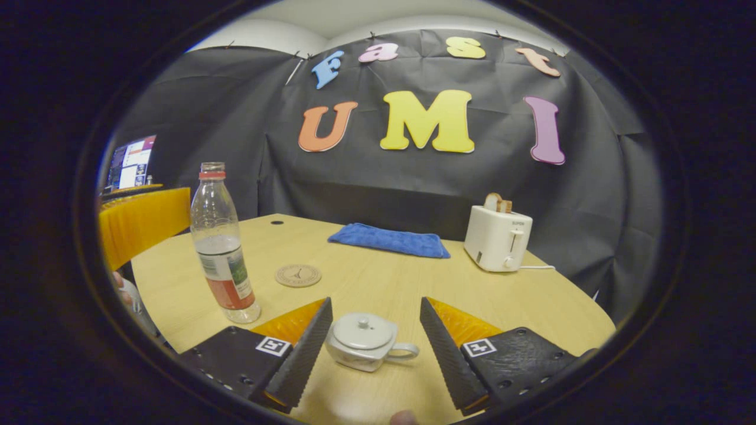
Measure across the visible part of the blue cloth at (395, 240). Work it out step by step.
Real size ~ 33.8 cm
Edge pixels: (338, 232), (444, 248)
Size in the image = sqrt((444 - 338)**2 + (248 - 232)**2) = 107 px
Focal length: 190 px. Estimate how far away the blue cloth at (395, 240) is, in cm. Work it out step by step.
Depth = focal length * real size / size in the image = 190 * 33.8 / 107 = 60.0 cm
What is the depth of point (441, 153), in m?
0.628
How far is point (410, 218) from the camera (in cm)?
74.6
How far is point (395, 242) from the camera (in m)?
0.576
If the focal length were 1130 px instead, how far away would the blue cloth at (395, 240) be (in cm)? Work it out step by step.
Depth = focal length * real size / size in the image = 1130 * 33.8 / 107 = 357.0 cm
